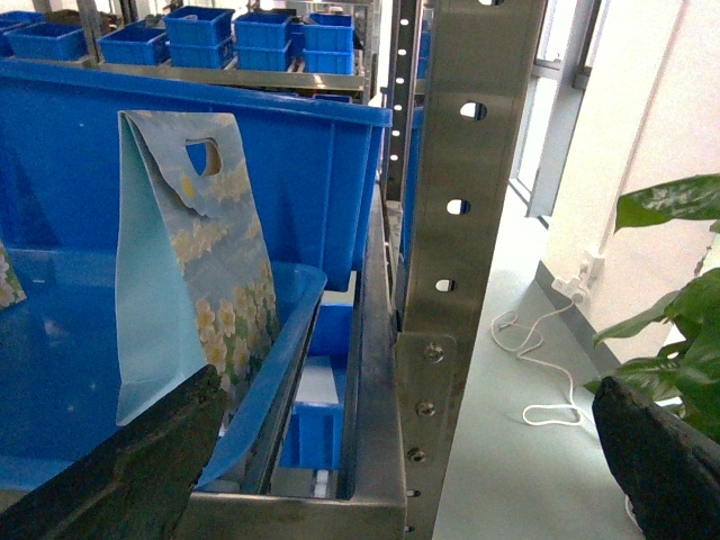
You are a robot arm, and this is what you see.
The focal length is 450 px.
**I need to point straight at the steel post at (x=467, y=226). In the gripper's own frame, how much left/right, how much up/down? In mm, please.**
Shift 42 millimetres right and 26 millimetres down.

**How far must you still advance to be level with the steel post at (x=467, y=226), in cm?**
Approximately 15.1 centimetres.

